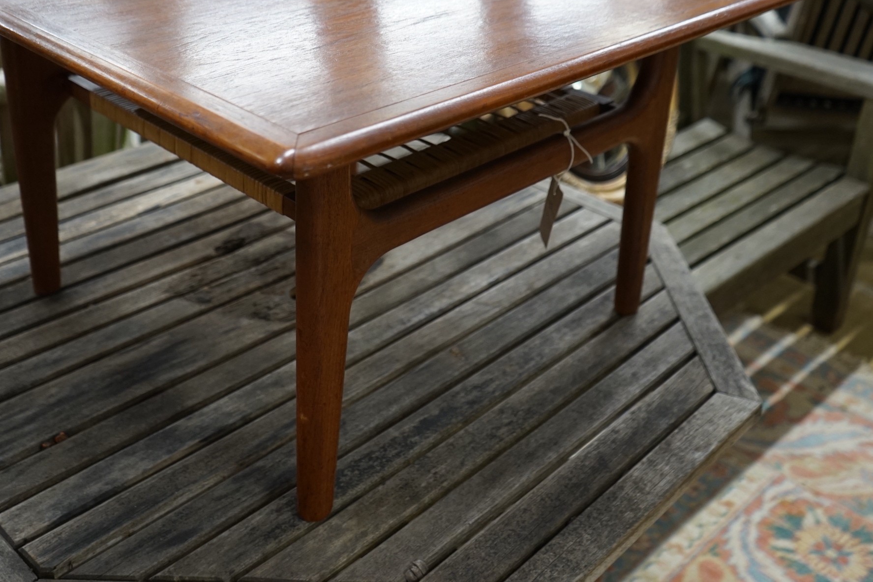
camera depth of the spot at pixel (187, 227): 105 in
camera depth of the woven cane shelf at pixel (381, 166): 81 in
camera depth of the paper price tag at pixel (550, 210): 83 in
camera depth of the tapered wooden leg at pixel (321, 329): 73 in
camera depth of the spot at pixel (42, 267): 95 in
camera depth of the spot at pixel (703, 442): 86 in
